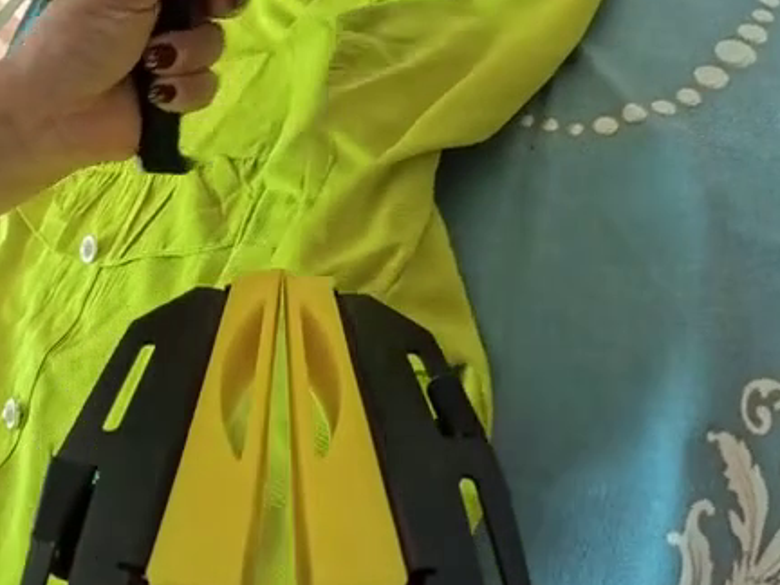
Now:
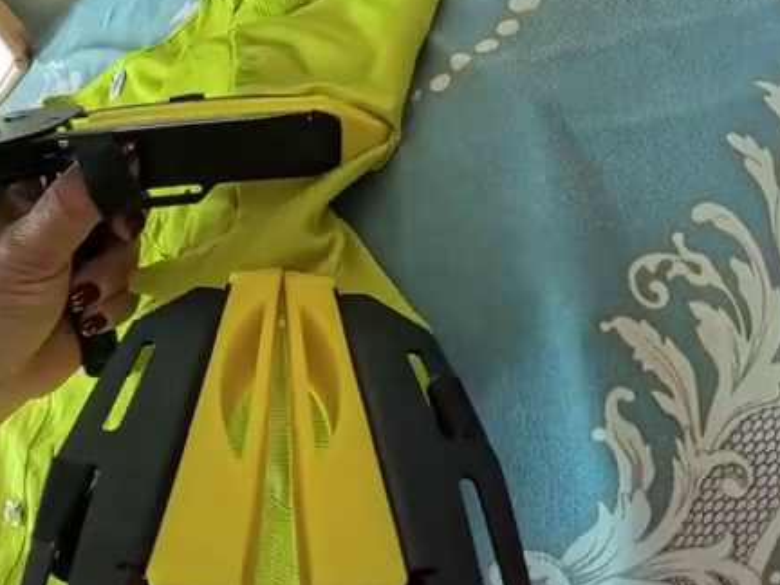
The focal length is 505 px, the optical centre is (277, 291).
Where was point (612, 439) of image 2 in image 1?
[685, 547]
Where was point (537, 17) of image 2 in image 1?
[720, 97]
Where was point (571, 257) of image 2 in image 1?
[696, 355]
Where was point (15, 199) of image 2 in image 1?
moved
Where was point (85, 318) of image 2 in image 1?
moved
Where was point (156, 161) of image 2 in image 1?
moved
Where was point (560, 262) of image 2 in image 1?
[685, 357]
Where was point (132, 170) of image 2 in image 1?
moved
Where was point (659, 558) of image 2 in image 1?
out of view
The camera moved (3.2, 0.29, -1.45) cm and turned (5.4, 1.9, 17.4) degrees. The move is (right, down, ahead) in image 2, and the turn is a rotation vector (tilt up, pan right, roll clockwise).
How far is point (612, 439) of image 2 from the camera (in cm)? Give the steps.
In image 1: (685, 547)
Lens distortion: too large to triangulate
Estimated depth: about 10.8 cm
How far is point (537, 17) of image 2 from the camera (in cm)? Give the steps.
In image 1: (720, 97)
Lens distortion: too large to triangulate
Estimated depth: about 16.4 cm
